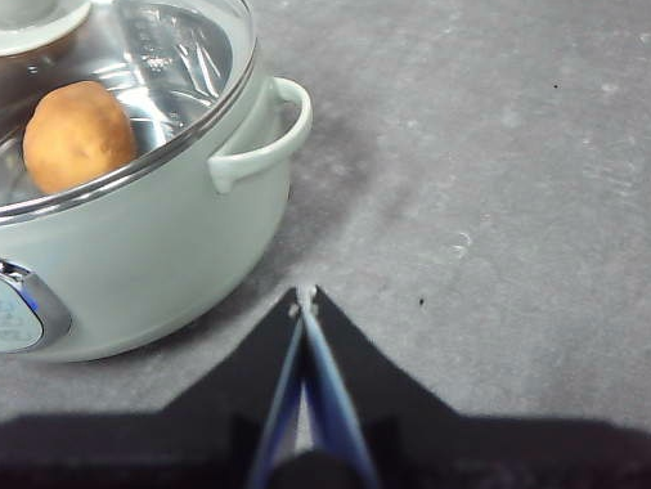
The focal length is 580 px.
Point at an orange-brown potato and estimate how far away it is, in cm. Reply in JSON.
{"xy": [79, 139], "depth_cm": 33.7}
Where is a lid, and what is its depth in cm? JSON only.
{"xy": [164, 36], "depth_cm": 39.8}
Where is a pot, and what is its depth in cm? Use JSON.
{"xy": [84, 272], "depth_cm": 27.1}
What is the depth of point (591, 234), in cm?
36.9
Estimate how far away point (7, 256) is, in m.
0.256
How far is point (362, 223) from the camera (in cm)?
40.0
